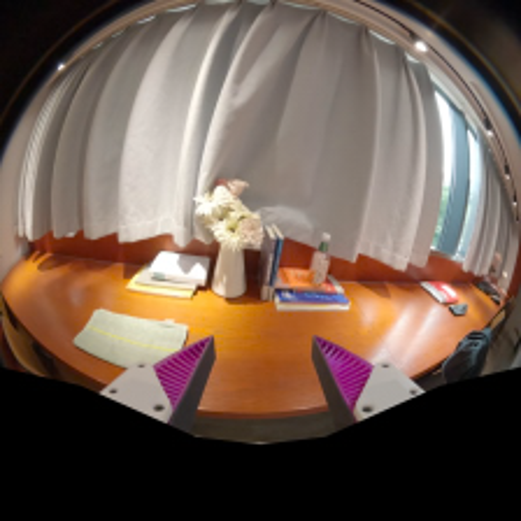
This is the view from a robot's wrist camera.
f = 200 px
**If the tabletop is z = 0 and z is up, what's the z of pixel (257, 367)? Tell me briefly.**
It's 0.0 inches up.

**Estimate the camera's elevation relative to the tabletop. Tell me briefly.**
The camera is at 17.6 inches.

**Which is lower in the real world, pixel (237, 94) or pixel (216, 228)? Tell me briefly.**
Pixel (216, 228) is lower.

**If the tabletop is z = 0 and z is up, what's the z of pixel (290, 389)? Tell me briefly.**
Its height is 0.0 inches.

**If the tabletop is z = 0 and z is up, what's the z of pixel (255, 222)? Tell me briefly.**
Its height is 11.3 inches.

